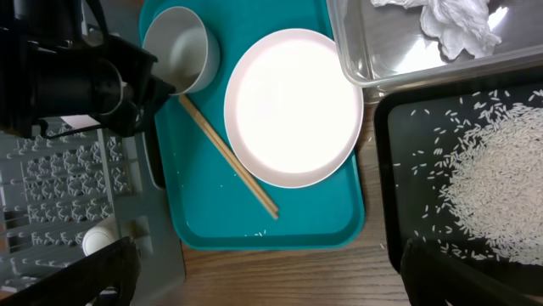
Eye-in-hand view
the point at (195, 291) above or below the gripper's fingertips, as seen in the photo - Below.
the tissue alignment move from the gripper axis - 6.0 inches right; 3.1 inches up.
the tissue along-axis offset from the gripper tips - 7.2 inches.
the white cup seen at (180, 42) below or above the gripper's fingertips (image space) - Above.
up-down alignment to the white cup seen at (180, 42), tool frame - 1.9 inches up.
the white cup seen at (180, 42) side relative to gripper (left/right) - Left.
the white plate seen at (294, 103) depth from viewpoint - 13.7 inches.
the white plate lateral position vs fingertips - 1.2 inches right.
